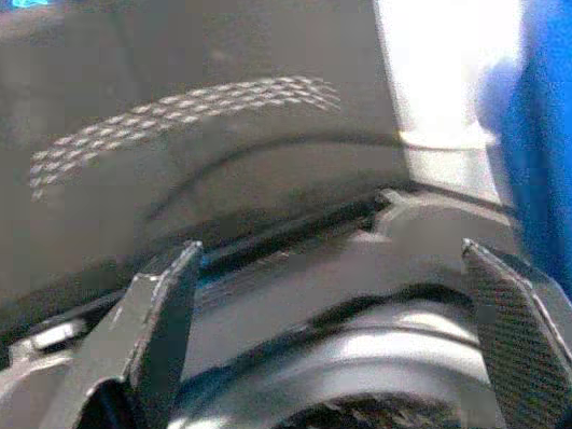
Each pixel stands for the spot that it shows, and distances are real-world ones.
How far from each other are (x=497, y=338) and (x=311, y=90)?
358 mm

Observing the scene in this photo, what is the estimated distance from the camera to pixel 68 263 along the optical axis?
0.351m

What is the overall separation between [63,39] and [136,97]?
0.067 metres

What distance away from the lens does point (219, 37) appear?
0.377 m

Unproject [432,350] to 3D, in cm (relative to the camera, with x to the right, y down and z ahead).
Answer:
(14.3, 13.3, 43.5)

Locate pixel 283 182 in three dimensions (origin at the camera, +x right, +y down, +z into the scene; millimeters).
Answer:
(-2, -31, 423)

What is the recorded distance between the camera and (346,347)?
43.7cm

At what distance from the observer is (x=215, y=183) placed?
0.396m

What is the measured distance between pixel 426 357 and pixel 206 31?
1.211 ft

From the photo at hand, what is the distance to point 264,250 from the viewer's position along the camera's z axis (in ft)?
1.314

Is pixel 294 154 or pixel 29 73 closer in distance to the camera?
pixel 29 73

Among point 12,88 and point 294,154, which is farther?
point 294,154

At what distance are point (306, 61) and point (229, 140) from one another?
10.7 cm

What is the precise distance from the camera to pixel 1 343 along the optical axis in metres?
0.336

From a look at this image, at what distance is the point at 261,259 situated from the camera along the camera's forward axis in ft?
1.295

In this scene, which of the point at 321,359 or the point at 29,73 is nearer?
the point at 29,73

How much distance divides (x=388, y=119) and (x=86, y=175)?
0.295m

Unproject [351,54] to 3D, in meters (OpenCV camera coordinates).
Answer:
(0.065, -0.159, 0.430)

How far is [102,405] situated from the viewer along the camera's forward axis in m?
0.068

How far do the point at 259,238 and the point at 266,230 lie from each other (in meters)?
0.013

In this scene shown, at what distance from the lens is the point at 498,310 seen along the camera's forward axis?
0.093 m
